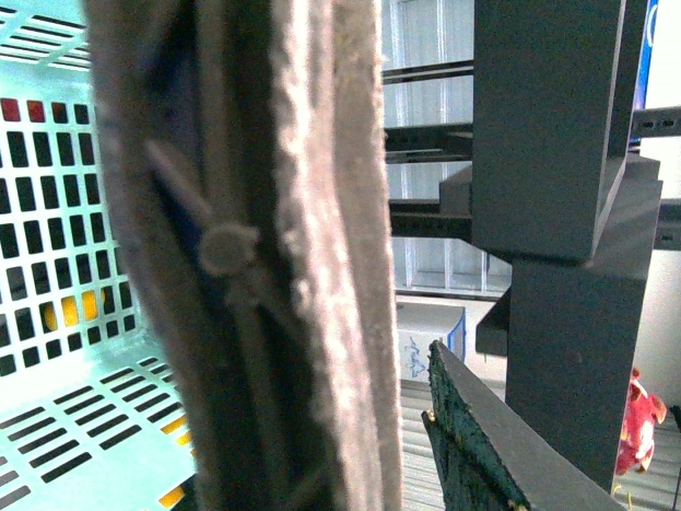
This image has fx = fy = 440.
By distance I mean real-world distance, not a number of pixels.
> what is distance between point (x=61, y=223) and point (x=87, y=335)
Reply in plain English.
8.5 cm or so.
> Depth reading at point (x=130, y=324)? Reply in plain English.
It's about 34.3 cm away.
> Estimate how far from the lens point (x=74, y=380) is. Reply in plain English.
About 31.0 cm.
